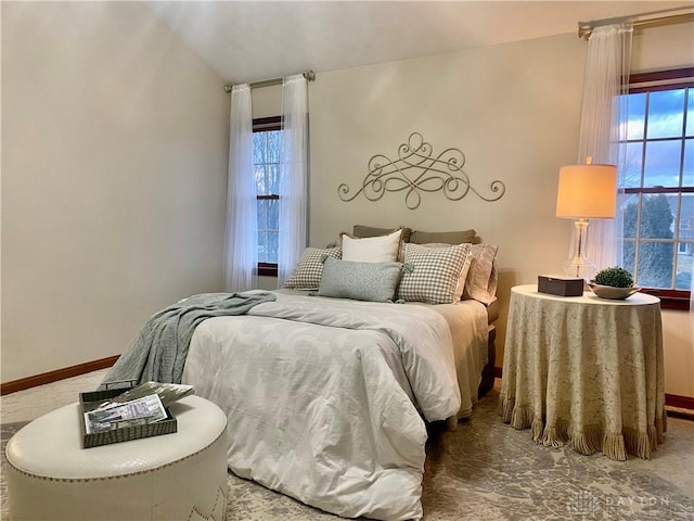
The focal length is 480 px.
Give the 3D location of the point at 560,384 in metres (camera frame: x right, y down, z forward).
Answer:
(1.08, 0.63, 2.40)

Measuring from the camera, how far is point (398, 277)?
2.94 m

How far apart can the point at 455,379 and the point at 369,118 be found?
251 cm

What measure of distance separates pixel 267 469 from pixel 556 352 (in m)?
1.50

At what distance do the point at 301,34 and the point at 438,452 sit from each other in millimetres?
3249

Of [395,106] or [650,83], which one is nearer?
[650,83]

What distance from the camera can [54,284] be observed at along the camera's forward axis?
3346 mm

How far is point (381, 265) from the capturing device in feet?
9.67

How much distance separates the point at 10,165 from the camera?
10.0ft

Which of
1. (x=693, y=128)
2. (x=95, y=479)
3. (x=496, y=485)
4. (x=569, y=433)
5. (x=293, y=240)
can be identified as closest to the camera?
(x=95, y=479)

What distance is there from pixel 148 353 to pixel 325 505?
113cm

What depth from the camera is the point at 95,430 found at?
57.1 inches

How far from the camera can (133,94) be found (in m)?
3.83

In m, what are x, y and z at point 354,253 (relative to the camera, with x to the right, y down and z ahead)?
(0.05, -0.05, 3.30)

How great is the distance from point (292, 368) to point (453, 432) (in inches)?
43.0

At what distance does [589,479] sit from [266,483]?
1394mm

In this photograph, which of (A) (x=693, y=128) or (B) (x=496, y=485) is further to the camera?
(A) (x=693, y=128)

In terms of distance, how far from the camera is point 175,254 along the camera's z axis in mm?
4254

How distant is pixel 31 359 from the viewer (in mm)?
3225

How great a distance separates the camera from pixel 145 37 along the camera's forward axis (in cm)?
389

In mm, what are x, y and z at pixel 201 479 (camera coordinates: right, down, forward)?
(-461, 690, 1501)

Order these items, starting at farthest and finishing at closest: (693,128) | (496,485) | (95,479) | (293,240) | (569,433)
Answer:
(293,240)
(693,128)
(569,433)
(496,485)
(95,479)

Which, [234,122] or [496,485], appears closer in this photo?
[496,485]
